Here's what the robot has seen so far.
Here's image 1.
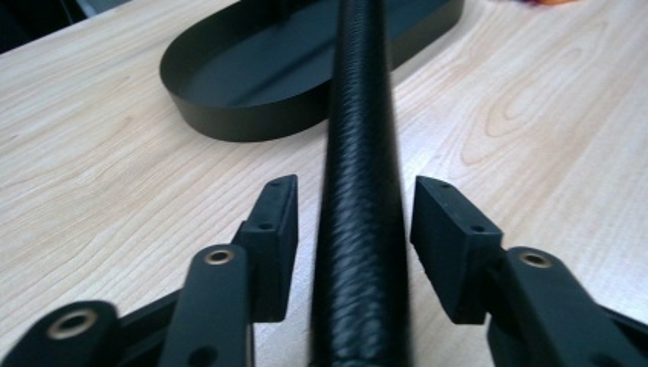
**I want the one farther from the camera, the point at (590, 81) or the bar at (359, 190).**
the point at (590, 81)

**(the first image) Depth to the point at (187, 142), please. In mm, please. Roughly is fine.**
roughly 237 mm

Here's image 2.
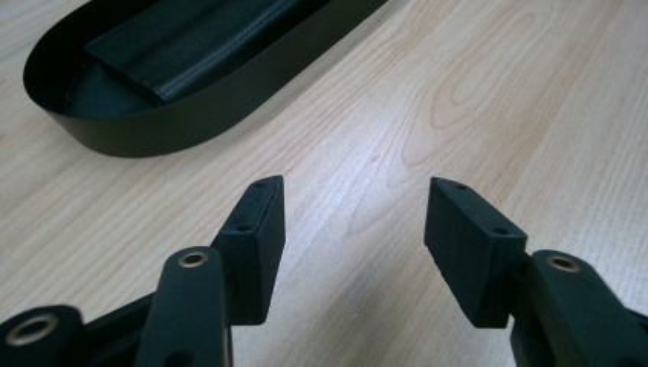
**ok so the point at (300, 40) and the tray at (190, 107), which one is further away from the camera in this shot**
the point at (300, 40)

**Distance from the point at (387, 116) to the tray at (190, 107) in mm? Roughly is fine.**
roughly 104 mm

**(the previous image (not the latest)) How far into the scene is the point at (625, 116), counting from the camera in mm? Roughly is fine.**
roughly 206 mm

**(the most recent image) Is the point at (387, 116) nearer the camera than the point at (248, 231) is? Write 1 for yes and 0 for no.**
0

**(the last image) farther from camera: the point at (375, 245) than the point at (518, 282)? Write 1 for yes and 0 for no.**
1

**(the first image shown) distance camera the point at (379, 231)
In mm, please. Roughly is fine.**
roughly 83 mm

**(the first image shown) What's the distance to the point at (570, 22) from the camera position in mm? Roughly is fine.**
roughly 279 mm

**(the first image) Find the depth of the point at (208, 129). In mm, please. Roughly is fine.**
roughly 229 mm

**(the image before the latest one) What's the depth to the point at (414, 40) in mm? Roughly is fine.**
roughly 261 mm

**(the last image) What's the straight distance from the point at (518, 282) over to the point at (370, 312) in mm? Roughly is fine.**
roughly 69 mm

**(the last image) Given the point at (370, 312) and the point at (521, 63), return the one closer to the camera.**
the point at (370, 312)

